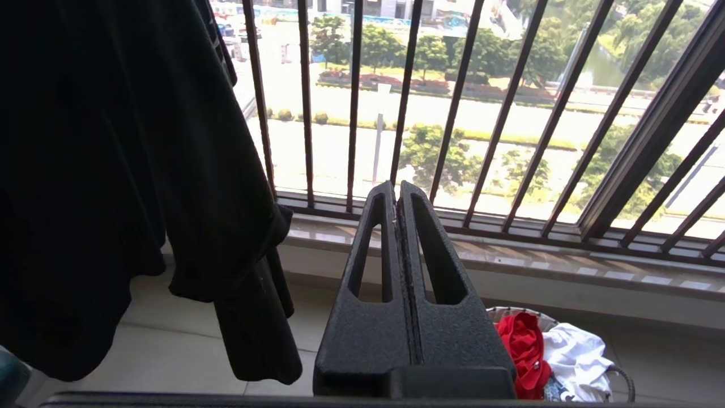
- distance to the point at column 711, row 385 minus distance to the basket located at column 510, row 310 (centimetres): 21.7
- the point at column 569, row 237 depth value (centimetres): 118.9
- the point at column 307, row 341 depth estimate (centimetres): 125.2
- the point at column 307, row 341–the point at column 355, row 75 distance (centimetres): 87.1
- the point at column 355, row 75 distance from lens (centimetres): 91.6
